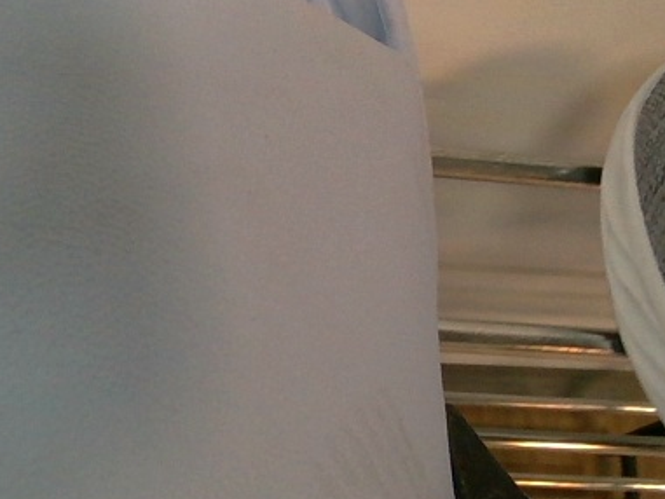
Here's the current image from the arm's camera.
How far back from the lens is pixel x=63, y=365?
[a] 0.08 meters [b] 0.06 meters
b
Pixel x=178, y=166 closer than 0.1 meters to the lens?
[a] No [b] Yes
b
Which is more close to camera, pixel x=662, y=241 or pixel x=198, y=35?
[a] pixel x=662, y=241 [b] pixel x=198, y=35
b
